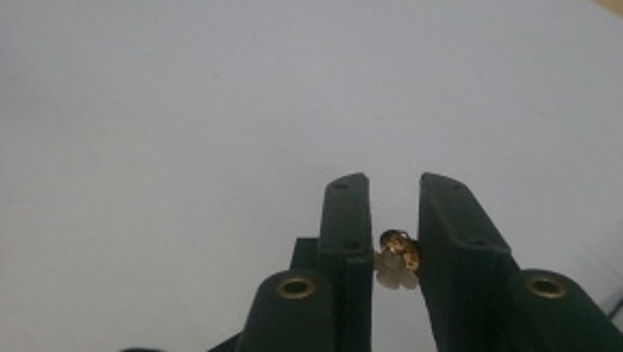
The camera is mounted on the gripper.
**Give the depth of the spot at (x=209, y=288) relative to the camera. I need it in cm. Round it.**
21 centimetres

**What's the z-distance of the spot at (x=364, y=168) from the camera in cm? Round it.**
25 centimetres

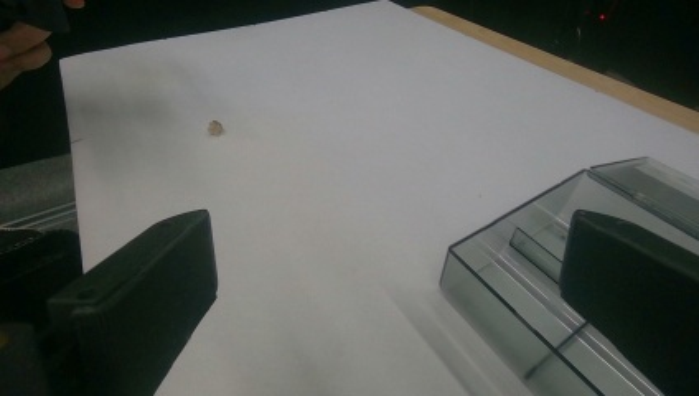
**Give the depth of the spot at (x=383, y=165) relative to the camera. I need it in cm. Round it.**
30 centimetres

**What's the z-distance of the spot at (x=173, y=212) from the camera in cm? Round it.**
26 centimetres

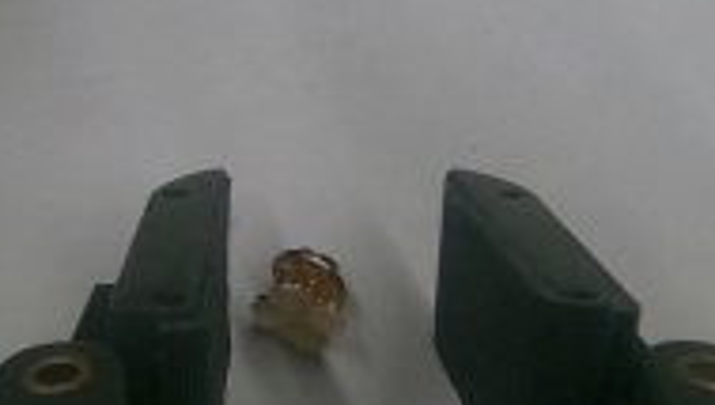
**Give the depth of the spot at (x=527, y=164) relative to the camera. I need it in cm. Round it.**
13 centimetres

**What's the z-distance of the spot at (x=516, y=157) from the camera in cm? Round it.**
13 centimetres

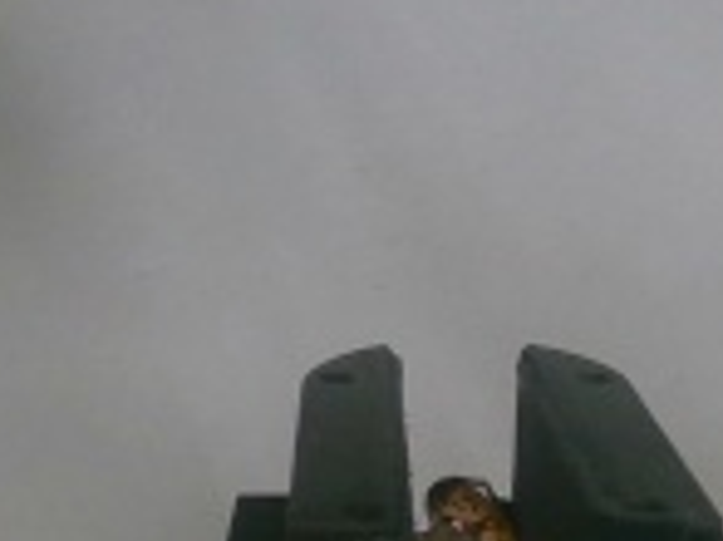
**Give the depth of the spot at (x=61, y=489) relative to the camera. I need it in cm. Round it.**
14 centimetres

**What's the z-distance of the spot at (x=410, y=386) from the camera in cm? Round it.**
15 centimetres

